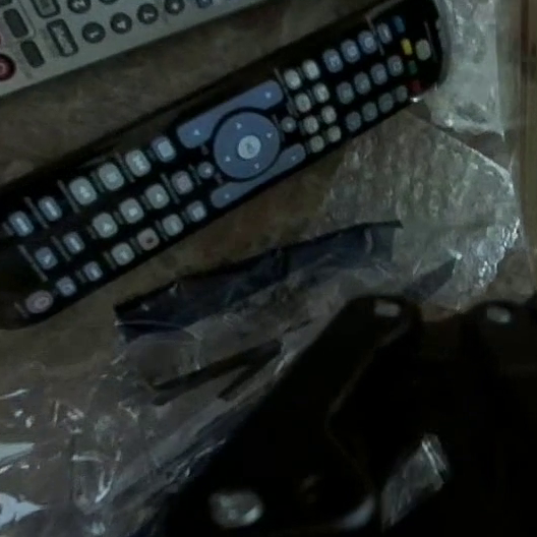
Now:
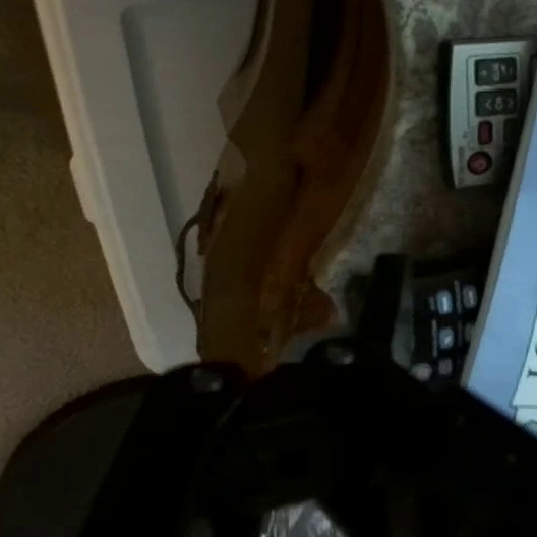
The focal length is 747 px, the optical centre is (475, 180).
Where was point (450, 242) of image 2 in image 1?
[27, 158]
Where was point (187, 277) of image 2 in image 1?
out of view
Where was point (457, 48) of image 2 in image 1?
out of view
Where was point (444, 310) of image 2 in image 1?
[23, 228]
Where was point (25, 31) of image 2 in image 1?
out of view
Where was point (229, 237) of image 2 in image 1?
out of view
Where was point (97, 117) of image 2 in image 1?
out of view
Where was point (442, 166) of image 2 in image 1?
out of view
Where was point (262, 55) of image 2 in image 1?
out of view
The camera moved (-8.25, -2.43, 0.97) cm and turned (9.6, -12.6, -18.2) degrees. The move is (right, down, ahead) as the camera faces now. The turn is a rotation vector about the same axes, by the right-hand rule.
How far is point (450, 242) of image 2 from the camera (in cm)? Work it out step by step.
Same point in image 1: (27, 158)
Lens distortion: small
With the camera's turn undone = (27, 158) rotated by (-9.6, 12.6, 18.2) degrees = (234, 177)
Disparity in x = 234 − 450 = -216 px
Pixels from centre = 234 − 475 = -241 px
Depth = (focal length × move right − pixels from centre × move ahead) / disparity = (747 × (-8.25) − (-241) × 0.97) / (-216) = (-6162.75 − (-233.77)) / (-216) = -5928.98 / (-216) = 27.4 cm
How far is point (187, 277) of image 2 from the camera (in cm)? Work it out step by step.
Same point in image 1: out of view, so can't triangulate
Depth ≈ 44.2 cm
